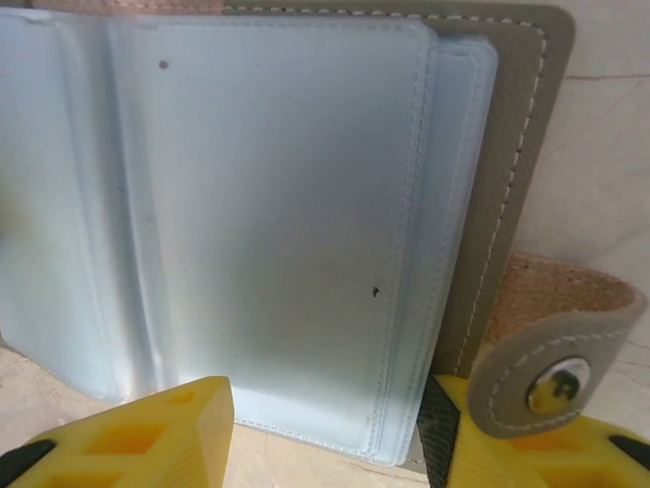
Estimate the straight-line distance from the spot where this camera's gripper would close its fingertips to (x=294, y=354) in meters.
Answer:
0.012

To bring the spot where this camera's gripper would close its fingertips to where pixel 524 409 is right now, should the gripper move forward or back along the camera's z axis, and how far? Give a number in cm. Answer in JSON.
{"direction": "back", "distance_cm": 3.2}

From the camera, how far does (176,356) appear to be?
10.6 centimetres

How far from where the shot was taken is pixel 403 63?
0.212ft

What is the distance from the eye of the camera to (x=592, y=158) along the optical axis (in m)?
0.069

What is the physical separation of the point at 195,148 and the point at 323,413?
0.225 ft

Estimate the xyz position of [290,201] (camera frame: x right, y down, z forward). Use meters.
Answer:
(-0.006, -0.009, 0.079)

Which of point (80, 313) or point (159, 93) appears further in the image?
point (80, 313)

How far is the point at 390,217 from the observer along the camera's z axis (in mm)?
74

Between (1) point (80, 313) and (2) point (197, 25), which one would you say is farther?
(1) point (80, 313)

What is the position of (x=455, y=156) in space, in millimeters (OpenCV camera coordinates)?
(23, -15, 68)

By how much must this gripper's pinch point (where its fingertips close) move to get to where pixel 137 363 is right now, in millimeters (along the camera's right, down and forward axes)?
(-52, -3, 16)

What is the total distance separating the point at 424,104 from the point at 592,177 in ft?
0.110

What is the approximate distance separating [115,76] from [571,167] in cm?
9.1

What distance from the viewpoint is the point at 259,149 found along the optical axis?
0.254 feet

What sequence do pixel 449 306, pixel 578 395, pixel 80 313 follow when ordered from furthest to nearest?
pixel 80 313 → pixel 449 306 → pixel 578 395

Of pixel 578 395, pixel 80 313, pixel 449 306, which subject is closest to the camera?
pixel 578 395

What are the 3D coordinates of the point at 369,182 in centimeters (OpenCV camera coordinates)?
(0.9, -1.2, 7.3)

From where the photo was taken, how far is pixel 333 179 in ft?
0.245

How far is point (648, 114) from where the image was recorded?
0.065 metres

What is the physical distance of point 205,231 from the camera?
89 mm

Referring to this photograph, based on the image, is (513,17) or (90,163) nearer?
(513,17)

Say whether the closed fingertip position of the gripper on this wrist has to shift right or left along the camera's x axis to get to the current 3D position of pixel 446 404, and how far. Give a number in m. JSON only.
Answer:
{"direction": "right", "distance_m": 0.022}

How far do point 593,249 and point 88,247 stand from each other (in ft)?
0.368

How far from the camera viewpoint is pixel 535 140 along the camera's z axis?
7.0 centimetres

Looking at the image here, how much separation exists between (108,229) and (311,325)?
5.4 centimetres
